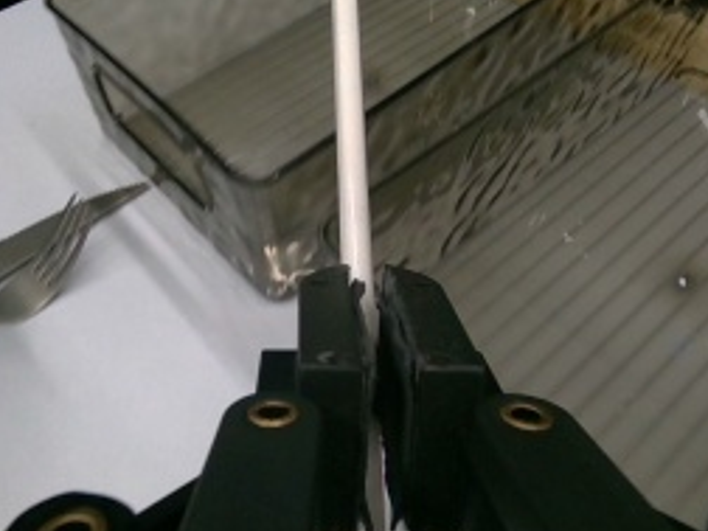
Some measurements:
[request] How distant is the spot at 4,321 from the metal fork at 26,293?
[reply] 0.6 inches
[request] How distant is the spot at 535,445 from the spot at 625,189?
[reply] 9.9 inches
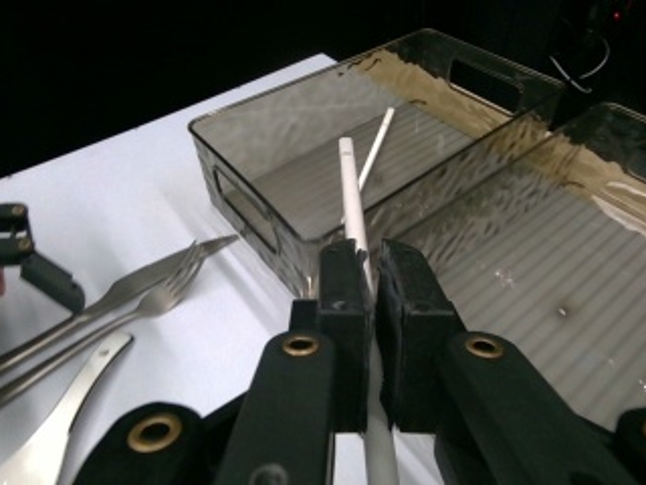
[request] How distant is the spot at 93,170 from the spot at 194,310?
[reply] 8.1 inches
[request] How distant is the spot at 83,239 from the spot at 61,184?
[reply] 3.3 inches
